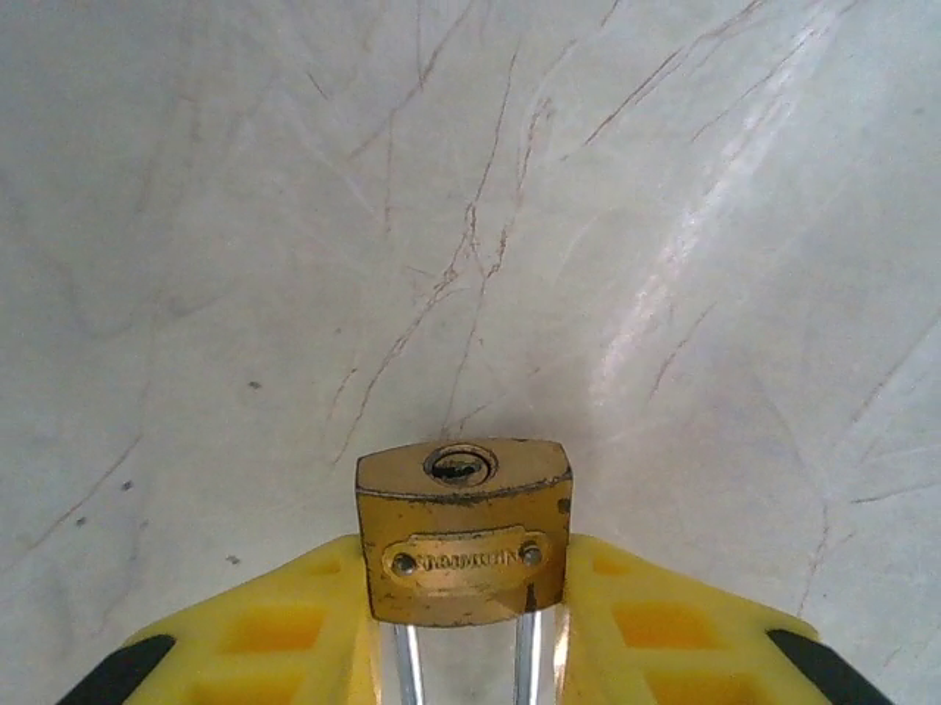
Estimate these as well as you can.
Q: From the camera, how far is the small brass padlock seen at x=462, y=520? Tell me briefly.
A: From the lens, the small brass padlock seen at x=462, y=520 is about 7.8 cm away.
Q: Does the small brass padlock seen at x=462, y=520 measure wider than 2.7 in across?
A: No.
